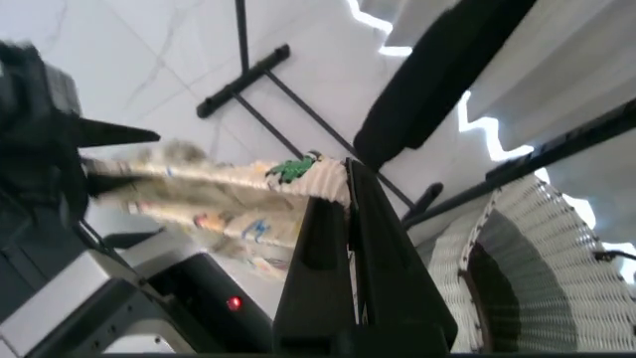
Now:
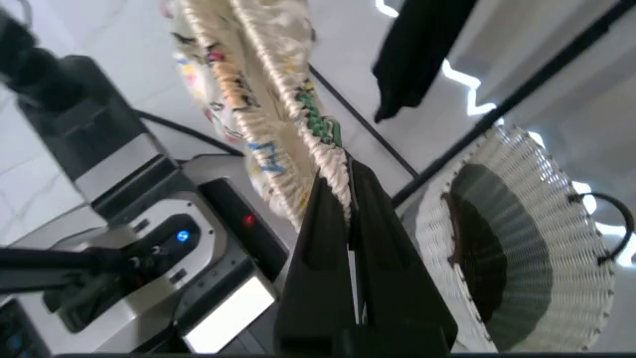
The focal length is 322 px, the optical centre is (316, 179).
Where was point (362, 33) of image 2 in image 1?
[342, 46]
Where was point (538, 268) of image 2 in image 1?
[558, 321]
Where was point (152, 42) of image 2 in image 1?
[102, 74]
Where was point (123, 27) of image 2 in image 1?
[65, 58]
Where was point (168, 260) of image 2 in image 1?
out of view
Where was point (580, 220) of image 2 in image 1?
[609, 279]
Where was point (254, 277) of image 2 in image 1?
out of view
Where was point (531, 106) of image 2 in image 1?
[529, 123]
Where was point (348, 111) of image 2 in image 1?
[334, 139]
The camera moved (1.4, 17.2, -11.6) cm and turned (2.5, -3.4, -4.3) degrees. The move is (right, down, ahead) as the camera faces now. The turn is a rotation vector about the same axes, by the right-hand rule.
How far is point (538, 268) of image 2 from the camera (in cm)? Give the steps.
In image 1: (558, 321)
Lens distortion: small
With the camera's turn undone = (558, 321) rotated by (-2.5, 3.4, 4.3) degrees = (582, 365)
Disparity in y = 365 − 268 = 97 px
Pixels from centre = 365 − 179 = 186 px
Depth = (focal length × move down − pixels from centre × move ahead) / disparity = (322 × 17.2 − 186 × (-11.6)) / 97 = (5538.4 − (-2157.6)) / 97 = 7696 / 97 = 79.3 cm
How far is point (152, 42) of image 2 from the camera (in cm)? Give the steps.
In image 1: (102, 74)
Lens distortion: small
With the camera's turn undone = (102, 74) rotated by (-2.5, 3.4, 4.3) degrees = (139, 79)
Disparity in y = 79 − 42 = 37 px
Pixels from centre = 79 − 179 = -100 px
Depth = (focal length × move down − pixels from centre × move ahead) / disparity = (322 × 17.2 − (-100) × (-11.6)) / 37 = (5538.4 − 1160) / 37 = 4378.4 / 37 = 118.3 cm
